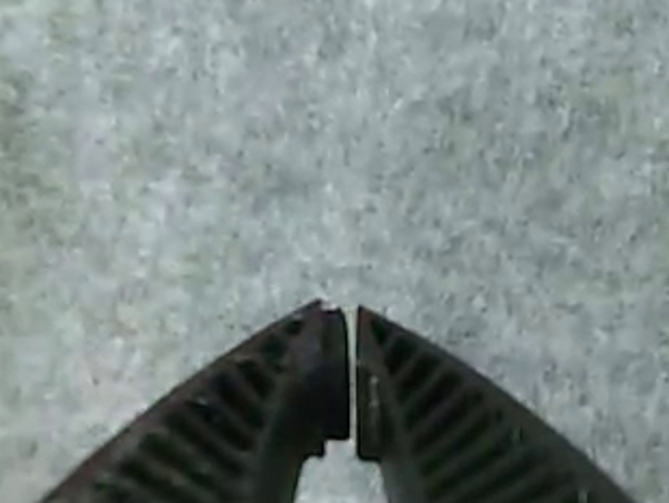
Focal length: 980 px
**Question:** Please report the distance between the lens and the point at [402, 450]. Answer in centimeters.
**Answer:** 10.7

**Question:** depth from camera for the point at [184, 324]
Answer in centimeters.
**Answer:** 14.9

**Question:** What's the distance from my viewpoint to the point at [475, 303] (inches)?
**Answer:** 5.8

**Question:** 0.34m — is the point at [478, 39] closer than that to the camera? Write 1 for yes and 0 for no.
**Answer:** 1

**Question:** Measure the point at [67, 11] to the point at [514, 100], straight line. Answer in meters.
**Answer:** 0.065

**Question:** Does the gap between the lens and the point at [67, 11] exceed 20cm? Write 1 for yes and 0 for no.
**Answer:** 0

